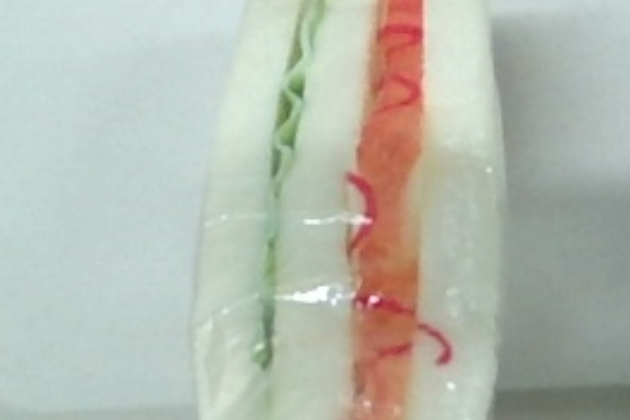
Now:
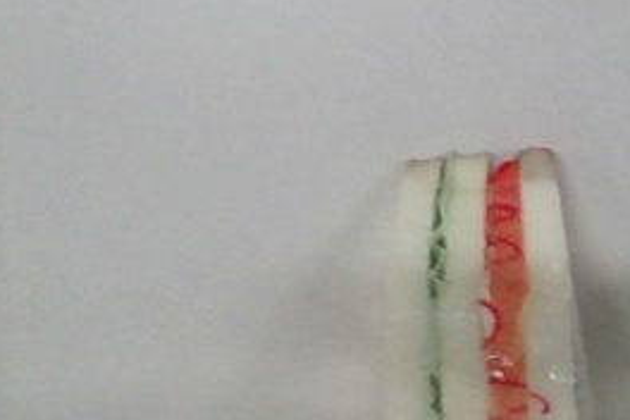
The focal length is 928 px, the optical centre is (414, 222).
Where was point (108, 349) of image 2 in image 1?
[72, 137]
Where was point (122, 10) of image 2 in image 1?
out of view
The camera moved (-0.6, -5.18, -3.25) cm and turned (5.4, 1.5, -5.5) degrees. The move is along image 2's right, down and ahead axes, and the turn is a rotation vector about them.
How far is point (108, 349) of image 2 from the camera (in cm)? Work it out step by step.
Same point in image 1: (72, 137)
Lens distortion: small
With the camera's turn undone = (72, 137) rotated by (-5.4, -1.5, 5.5) degrees = (52, 191)
Disparity in y = 191 − 349 = -158 px
Pixels from centre = 191 − 222 = -31 px
Depth = (focal length × move down − pixels from centre × move ahead) ÷ disparity = (928 × (-5.18) − (-31) × (-3.25)) ÷ (-158) = (-4807.04 − 100.75) ÷ (-158) = -4907.79 ÷ (-158) = 31.1 cm
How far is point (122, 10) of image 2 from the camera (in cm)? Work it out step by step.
Same point in image 1: out of view, so can't triangulate
Estimated depth ≈ 29.0 cm
